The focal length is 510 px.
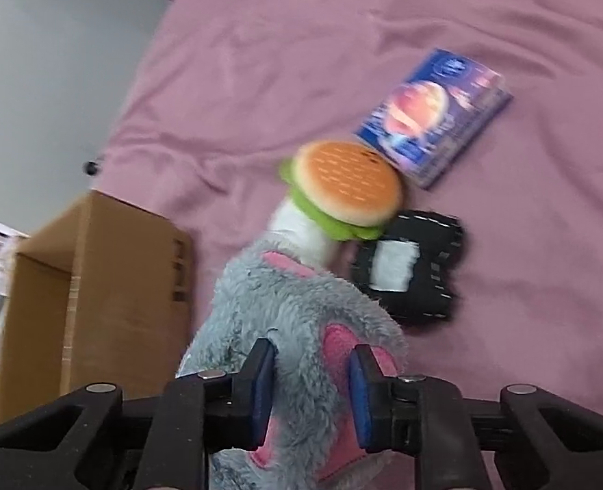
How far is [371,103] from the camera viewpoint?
31.0 cm

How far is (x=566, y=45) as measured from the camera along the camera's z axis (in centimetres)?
22.7

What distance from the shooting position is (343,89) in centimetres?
33.3

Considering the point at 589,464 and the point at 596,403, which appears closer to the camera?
the point at 589,464

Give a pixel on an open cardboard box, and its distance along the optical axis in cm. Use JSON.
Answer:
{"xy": [95, 300], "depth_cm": 31.1}

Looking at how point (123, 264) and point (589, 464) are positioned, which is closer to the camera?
point (589, 464)

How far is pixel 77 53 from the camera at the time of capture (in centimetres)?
138.4

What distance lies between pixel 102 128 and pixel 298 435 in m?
1.54

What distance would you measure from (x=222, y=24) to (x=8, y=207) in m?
1.11

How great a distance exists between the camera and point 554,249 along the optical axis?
20.3 cm

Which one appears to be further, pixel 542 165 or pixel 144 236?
pixel 144 236

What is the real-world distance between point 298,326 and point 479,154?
0.15 metres

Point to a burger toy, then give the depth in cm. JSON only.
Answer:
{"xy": [345, 191], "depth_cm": 25.0}

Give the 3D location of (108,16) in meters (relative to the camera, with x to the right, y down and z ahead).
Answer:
(-0.623, -0.726, 1.440)

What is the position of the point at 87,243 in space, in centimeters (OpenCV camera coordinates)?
(-14.3, -0.1, 32.2)

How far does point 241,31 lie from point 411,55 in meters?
0.21

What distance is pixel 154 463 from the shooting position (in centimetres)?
6.6

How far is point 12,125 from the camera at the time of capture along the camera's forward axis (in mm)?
1266

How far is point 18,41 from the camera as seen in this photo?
1.24 metres

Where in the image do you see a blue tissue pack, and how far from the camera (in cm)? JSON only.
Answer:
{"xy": [437, 119], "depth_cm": 24.4}
